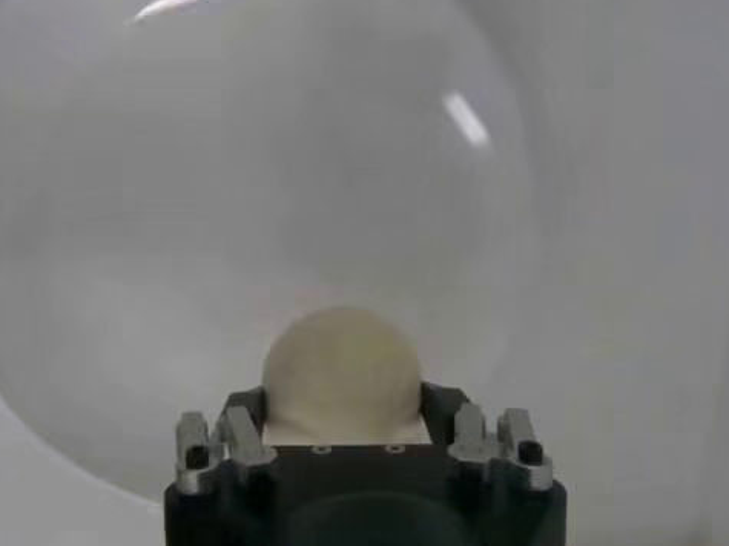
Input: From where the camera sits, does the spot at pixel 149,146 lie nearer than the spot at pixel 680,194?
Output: yes
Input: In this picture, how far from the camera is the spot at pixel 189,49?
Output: 24.9 cm
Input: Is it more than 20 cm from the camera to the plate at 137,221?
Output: yes
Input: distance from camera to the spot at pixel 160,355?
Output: 26.9 cm
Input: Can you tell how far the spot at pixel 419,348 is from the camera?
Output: 31.6 cm
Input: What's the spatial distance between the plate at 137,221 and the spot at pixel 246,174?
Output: 6.2 cm
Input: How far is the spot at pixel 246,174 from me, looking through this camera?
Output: 27.0 cm
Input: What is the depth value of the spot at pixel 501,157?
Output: 31.2 cm
